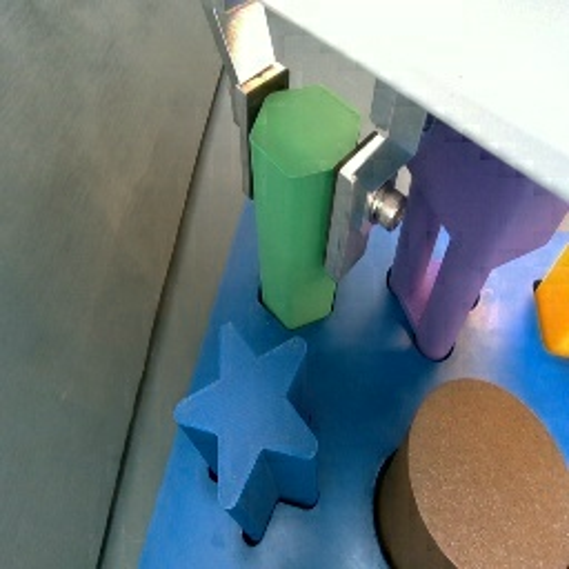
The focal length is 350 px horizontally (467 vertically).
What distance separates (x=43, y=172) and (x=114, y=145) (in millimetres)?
53

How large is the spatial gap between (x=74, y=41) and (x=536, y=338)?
1.048 ft

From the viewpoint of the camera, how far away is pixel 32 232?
7.67 inches

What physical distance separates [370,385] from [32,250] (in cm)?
18.8

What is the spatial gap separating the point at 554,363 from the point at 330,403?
0.332ft

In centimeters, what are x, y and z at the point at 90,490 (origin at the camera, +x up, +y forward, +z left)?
(-8.0, 18.2, 9.9)

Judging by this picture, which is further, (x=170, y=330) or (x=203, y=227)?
(x=203, y=227)

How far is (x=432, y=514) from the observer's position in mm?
88

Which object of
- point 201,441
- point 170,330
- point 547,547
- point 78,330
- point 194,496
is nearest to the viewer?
point 547,547

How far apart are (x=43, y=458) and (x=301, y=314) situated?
138 millimetres

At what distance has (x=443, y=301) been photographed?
5.22 inches

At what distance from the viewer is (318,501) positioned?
13.8cm

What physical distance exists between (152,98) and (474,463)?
0.292m

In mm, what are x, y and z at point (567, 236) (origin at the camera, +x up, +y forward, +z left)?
(20, 183, -154)

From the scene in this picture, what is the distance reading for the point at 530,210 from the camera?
9.0 centimetres

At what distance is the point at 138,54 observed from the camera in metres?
0.289

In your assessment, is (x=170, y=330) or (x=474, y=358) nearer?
(x=474, y=358)

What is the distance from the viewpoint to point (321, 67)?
364 millimetres

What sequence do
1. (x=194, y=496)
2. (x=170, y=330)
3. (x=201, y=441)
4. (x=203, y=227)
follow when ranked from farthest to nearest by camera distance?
(x=203, y=227), (x=170, y=330), (x=194, y=496), (x=201, y=441)

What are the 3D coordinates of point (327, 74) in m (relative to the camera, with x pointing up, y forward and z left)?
(0.164, 0.357, -0.052)

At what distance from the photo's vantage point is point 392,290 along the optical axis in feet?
0.575

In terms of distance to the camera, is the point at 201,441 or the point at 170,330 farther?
the point at 170,330

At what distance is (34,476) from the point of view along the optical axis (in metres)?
0.166
